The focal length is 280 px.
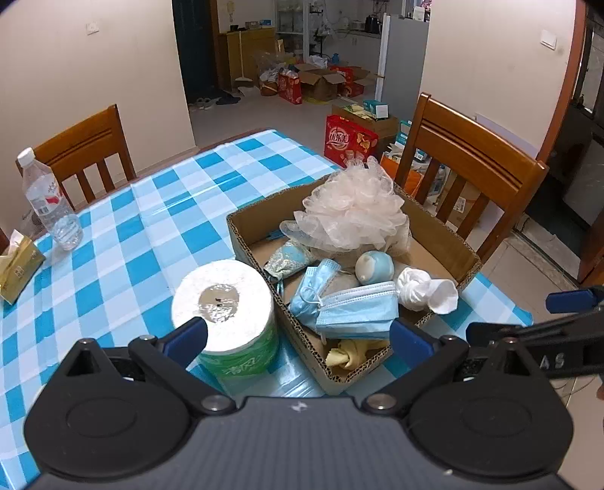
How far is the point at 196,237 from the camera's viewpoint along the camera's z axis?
0.436 meters

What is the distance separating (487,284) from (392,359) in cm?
21.3

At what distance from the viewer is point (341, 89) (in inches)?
115.53

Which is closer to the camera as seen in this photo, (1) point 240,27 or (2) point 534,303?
(2) point 534,303

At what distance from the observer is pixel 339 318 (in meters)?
0.266

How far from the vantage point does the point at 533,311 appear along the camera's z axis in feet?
3.655

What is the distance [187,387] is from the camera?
0.207ft

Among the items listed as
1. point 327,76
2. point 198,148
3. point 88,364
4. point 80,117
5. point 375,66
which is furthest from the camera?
point 375,66

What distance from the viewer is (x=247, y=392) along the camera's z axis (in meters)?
0.281

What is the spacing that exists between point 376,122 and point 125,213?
5.142 ft

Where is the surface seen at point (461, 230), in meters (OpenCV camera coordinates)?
(0.429, -0.061, 0.658)

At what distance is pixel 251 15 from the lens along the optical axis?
106.97 inches

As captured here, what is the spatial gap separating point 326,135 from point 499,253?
1.392 metres

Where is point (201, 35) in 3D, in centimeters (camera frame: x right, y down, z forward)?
(-126.5, -281.0, 266.8)

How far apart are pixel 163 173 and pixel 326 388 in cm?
55.3

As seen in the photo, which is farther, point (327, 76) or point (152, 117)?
point (327, 76)

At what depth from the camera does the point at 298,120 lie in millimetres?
2452

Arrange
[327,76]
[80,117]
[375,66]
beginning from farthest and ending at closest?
[375,66]
[327,76]
[80,117]

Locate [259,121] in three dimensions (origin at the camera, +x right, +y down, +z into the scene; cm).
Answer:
(-38.2, -125.3, 245.5)

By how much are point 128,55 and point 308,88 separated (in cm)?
201.1

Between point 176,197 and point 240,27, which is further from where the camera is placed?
point 240,27

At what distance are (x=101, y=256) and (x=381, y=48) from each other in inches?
87.59

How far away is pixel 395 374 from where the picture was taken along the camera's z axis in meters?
0.294
